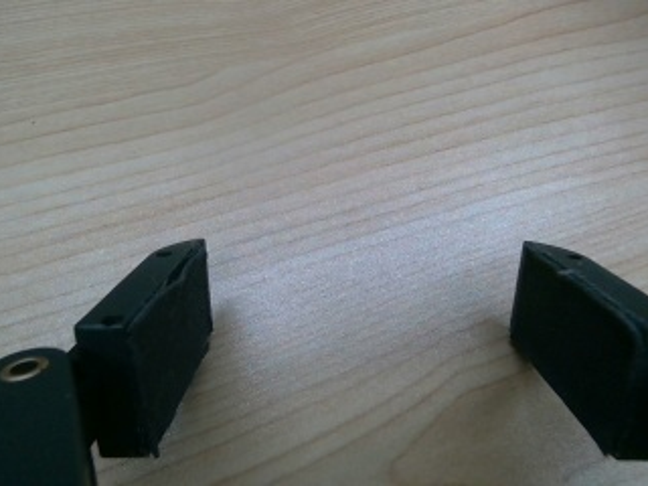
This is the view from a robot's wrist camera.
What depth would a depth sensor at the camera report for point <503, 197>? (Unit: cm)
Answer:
12.6 centimeters
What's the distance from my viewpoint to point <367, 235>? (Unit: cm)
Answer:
11.9 centimeters
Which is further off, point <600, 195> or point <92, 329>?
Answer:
point <600, 195>
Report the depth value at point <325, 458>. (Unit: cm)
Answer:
9.3 centimeters
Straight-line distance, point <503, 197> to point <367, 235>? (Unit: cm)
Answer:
4.1 centimeters
